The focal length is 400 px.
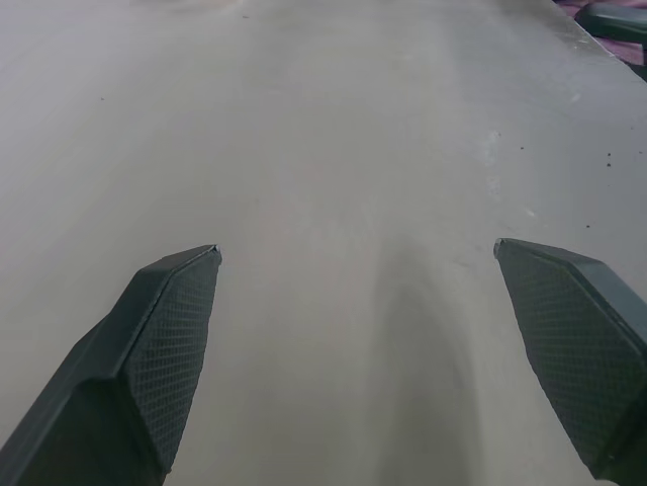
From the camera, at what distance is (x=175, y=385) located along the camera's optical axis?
0.070 meters

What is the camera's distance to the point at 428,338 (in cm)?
12.9

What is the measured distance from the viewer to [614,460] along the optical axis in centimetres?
6.2

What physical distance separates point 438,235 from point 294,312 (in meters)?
0.068

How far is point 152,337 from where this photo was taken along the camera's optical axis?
6.3 centimetres

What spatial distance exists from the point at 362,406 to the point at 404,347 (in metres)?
0.024

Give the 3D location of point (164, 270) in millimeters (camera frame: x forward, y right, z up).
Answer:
(72, -29, -5)

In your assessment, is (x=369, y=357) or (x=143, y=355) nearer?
(x=143, y=355)

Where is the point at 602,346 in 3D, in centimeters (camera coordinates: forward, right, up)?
(6.2, 4.4, -1.6)

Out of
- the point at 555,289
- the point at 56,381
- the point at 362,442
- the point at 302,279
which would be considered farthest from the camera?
the point at 302,279

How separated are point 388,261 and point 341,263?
0.018 metres

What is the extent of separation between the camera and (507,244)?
97 mm

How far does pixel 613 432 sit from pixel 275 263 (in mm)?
113

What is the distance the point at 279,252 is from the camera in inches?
6.13

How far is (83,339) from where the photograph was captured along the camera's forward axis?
0.195 feet

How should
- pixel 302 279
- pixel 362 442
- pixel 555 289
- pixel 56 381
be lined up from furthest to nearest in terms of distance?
pixel 302 279, pixel 362 442, pixel 555 289, pixel 56 381

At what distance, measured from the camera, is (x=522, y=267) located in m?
0.089

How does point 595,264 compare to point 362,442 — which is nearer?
point 595,264

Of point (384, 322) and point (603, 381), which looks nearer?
point (603, 381)

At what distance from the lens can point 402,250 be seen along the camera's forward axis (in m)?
0.157

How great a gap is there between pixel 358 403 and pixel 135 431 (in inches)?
2.67

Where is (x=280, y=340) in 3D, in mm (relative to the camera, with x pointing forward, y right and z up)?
(127, -14, -31)

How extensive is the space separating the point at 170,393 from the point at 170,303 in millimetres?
16
